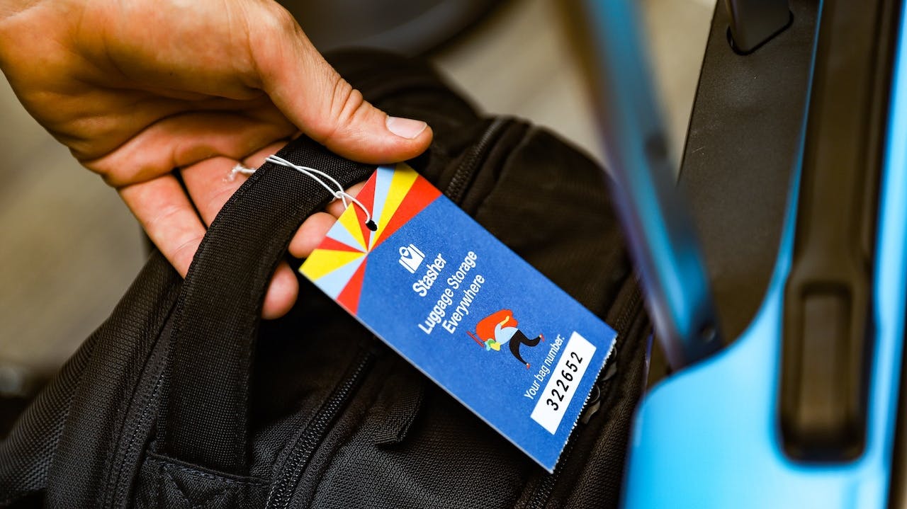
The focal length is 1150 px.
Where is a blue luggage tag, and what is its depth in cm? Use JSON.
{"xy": [465, 310], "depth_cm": 41.6}
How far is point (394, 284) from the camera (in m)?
0.411
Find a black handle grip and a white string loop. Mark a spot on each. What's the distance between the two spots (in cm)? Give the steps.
Black handle grip: pixel (234, 306), depth ≈ 41.0 cm
White string loop: pixel (319, 180), depth ≈ 42.7 cm
Offset across the image ≈ 5.4 cm
Depth offset = 42.7 − 41.0 = 1.7 cm
Distance = √(offset across the image² + depth offset²) = √(5.4² + 1.7²) = 5.7 cm
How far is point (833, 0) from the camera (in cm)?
35.8
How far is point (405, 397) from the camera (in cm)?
43.5
